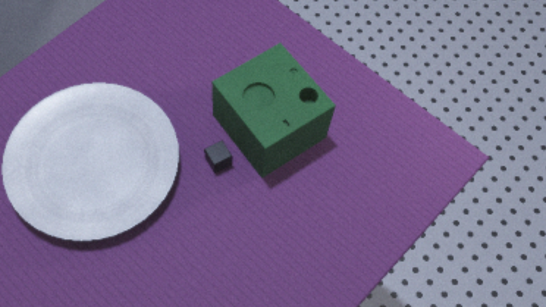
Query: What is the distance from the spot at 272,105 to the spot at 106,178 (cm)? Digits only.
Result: 22
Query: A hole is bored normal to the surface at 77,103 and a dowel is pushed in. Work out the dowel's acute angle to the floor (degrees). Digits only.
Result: 64
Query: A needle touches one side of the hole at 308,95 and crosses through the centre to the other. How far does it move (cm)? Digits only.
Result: 2
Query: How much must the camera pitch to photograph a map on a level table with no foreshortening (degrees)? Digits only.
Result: 27
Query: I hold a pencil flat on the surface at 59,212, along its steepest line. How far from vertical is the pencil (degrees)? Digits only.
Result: 67
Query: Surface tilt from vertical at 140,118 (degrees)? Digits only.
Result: 65
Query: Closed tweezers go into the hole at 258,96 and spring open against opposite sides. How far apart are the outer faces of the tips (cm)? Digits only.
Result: 4
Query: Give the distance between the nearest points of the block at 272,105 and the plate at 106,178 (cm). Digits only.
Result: 6
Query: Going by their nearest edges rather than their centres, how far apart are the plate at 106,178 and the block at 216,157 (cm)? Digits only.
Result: 3
